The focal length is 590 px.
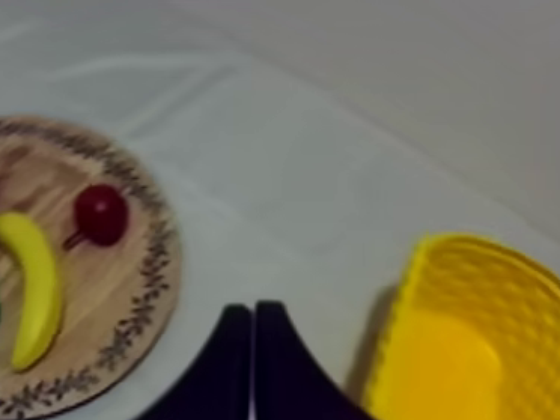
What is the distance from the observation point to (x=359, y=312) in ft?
1.64

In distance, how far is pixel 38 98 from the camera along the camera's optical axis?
55.3 centimetres

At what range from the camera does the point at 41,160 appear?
506 mm

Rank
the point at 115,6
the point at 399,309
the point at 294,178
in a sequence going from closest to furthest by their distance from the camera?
the point at 399,309, the point at 294,178, the point at 115,6

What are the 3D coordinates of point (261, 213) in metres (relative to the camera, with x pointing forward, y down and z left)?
(0.539, 0.003, 0.017)

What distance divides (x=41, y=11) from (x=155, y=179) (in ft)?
0.95

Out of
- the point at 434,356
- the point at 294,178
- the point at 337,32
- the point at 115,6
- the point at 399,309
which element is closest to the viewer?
the point at 399,309

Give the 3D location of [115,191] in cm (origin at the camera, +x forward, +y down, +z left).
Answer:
(46.2, -1.4, 13.3)

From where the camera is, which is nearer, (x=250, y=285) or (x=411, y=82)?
(x=250, y=285)

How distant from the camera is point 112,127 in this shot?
1.823 feet

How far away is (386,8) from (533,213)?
27.8 centimetres

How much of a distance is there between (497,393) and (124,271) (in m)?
0.34

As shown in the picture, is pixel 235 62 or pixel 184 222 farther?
pixel 235 62

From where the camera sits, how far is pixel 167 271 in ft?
1.52

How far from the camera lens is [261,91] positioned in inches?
25.11

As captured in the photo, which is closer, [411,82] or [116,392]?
[116,392]

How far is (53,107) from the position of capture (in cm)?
55.1

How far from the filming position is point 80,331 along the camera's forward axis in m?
0.42

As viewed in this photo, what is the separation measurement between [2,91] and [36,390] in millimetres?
322

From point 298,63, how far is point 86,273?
35.2 cm

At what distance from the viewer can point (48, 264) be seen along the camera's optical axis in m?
0.41

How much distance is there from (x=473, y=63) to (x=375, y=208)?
0.592 feet

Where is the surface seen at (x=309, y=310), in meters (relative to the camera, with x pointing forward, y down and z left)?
(0.489, 0.085, -0.025)
